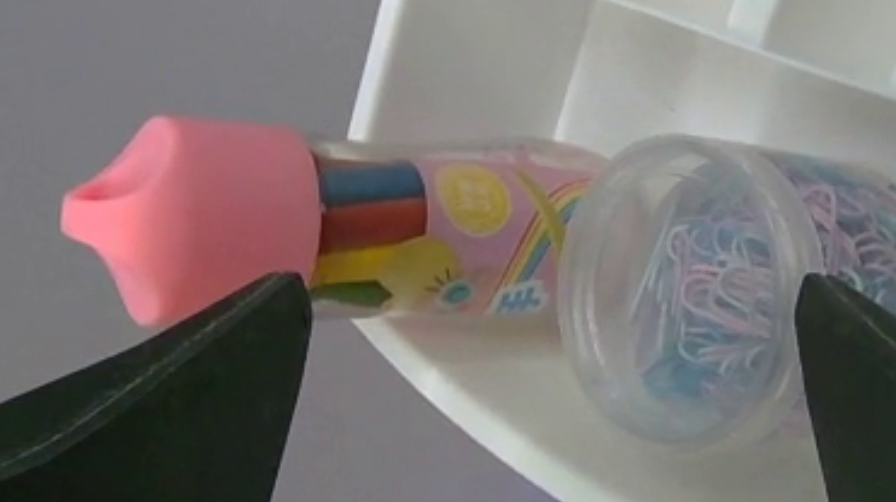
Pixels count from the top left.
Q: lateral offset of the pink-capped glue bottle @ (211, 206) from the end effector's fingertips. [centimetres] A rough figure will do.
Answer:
Estimate: 7 centimetres left.
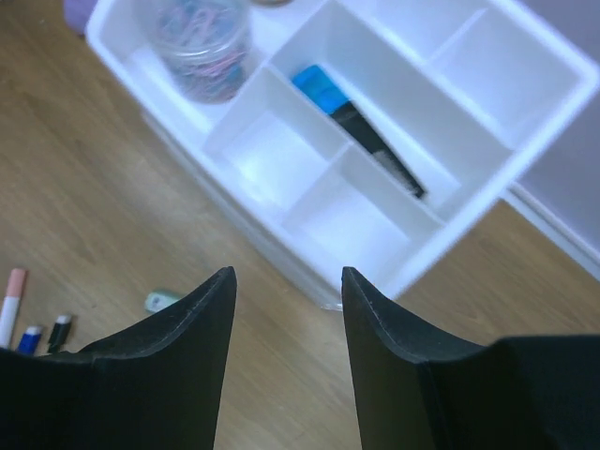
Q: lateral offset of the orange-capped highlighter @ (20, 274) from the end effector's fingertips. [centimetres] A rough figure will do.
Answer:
Estimate: 30 centimetres left.
